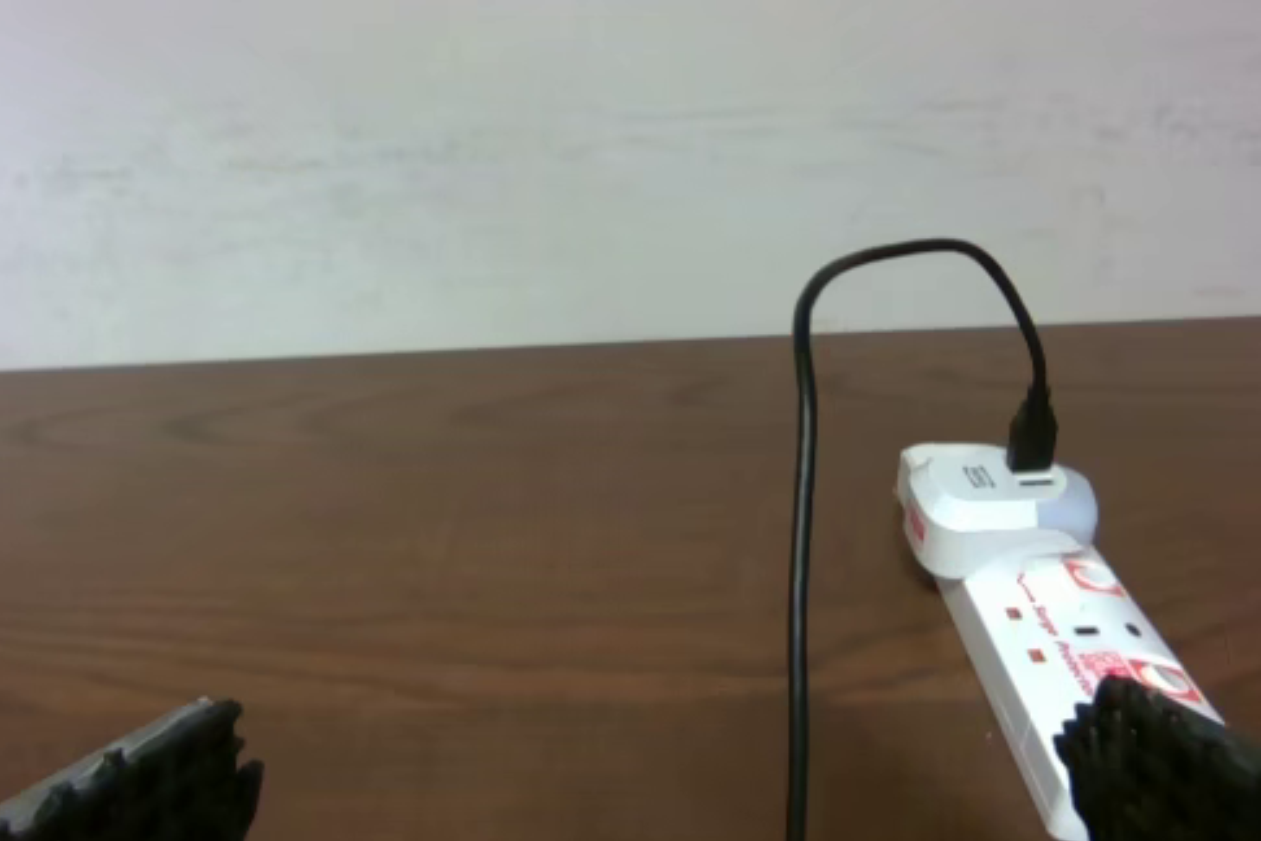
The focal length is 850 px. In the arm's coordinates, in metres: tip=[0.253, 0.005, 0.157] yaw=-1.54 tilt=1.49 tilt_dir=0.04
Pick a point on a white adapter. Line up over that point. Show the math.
White adapter: at (1054, 632)
Where the gripper would land: below the image
Gap right in the image ≈ 0.140 m
Gap up in the image ≈ 0.171 m
Image right, in the arm's axes = (cos(yaw), sin(yaw)) = (cos(-1.54), sin(-1.54)) = (0.031, -1.000)
Image up, in the arm's axes = (-sin(yaw), cos(yaw)) = (1.000, 0.031)
Move = gap right × image right + gap up × image up = 0.140 × (0.031, -1.000) + 0.171 × (1.000, 0.031) = (0.175, -0.135) m
New position = tip + move = (0.253, 0.005) + (0.175, -0.135) = (0.428, -0.130) m
Length of the move = √(0.175² + (-0.135)²) = 0.221 m
Already lined up (within 0.02 m)? 0.221 ≥ 0.02, so no
